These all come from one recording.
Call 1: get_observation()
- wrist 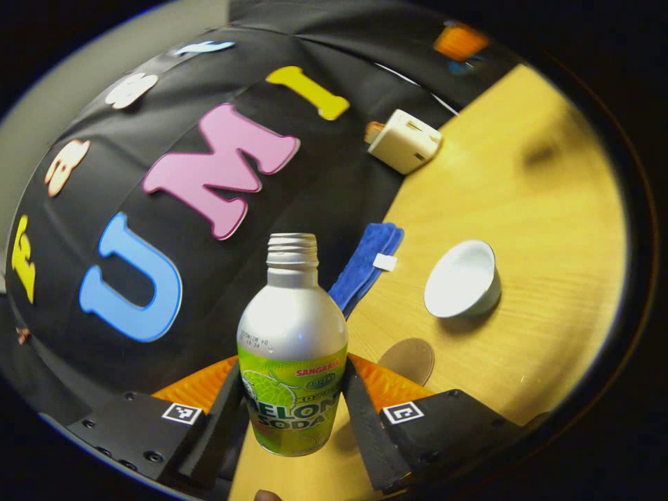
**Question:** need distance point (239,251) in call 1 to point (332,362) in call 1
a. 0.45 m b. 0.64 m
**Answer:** a

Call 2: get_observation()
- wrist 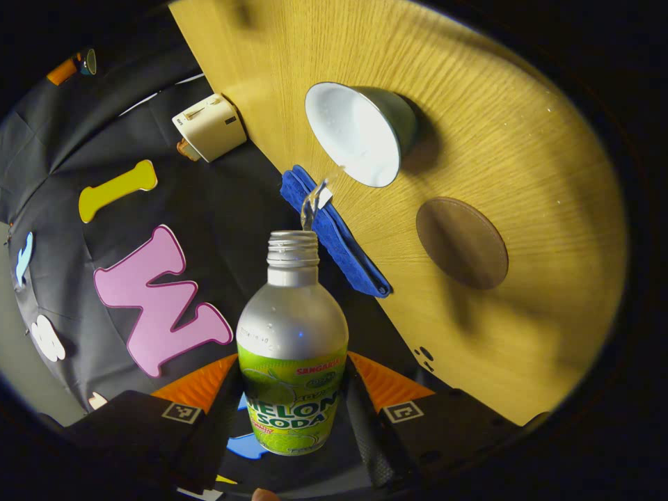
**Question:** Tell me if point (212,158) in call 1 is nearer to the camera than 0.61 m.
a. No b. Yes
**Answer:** b

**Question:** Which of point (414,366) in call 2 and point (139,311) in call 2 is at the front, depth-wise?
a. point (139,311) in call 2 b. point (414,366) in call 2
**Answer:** a

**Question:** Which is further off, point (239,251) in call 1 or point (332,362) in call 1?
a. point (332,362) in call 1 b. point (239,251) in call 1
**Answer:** b

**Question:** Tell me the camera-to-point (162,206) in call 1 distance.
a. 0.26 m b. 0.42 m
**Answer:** b

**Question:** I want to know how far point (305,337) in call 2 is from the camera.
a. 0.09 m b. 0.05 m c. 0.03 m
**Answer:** a

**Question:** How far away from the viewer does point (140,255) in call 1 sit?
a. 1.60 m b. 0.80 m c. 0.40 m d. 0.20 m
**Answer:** c

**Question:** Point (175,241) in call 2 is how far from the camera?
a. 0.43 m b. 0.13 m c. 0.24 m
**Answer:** a

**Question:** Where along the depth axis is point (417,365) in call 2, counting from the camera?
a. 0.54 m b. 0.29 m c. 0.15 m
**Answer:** a

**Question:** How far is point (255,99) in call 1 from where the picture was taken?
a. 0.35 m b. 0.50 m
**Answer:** b

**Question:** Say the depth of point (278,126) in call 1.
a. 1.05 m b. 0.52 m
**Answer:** b

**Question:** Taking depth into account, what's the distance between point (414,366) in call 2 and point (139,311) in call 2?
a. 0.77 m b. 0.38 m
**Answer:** a

